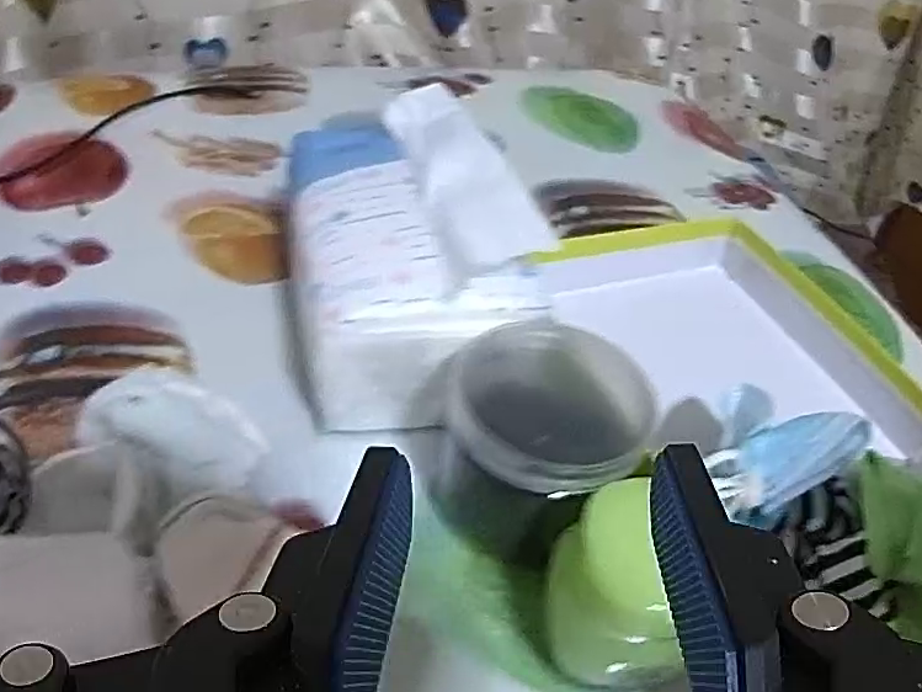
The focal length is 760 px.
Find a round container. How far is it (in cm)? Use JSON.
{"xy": [552, 414], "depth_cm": 24.1}
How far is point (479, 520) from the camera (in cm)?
25.1
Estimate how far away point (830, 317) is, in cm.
37.3
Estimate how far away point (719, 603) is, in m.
0.08
